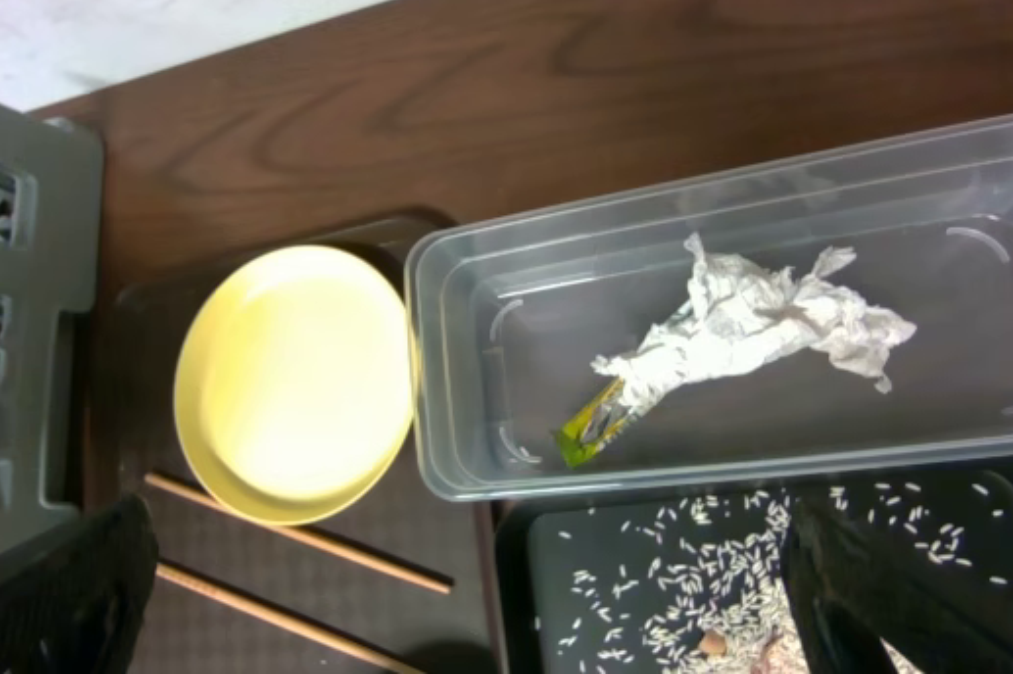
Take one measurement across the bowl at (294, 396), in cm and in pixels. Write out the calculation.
Physical size ≈ 18.6 cm
Edges: (293, 247), (293, 524)
Apparent size = 524 - 247 = 277 px
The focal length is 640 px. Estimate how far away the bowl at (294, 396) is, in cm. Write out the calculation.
Distance = focal length · physical size / apparent size = 640 · 18.6 / 277 = 43.0 cm
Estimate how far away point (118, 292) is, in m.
0.514
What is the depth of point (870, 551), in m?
0.082
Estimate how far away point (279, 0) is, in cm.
48.3
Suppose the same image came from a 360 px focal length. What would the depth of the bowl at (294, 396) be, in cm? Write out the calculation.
Distance = focal length · physical size / apparent size = 360 · 18.6 / 277 = 24.2 cm
